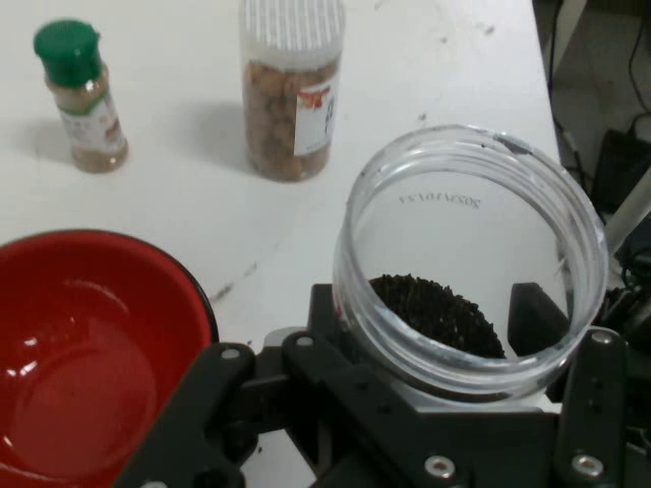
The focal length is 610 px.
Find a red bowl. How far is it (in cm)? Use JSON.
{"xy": [107, 320], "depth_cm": 36.1}
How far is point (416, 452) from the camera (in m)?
0.096
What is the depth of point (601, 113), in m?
1.281
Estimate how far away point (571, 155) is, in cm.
120.2
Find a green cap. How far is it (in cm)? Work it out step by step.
Position in the image: (66, 50)
Endpoints: (63, 19), (72, 87)
Span in the image = sqrt((72 - 63)^2 + (87 - 19)^2) = 69 px
Real span ≈ 4.0 cm
Distance = focal length * real span / span in the image = 610 * 4.0 / 69 = 35.4 cm
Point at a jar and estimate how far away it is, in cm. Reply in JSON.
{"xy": [292, 40], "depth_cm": 35.1}
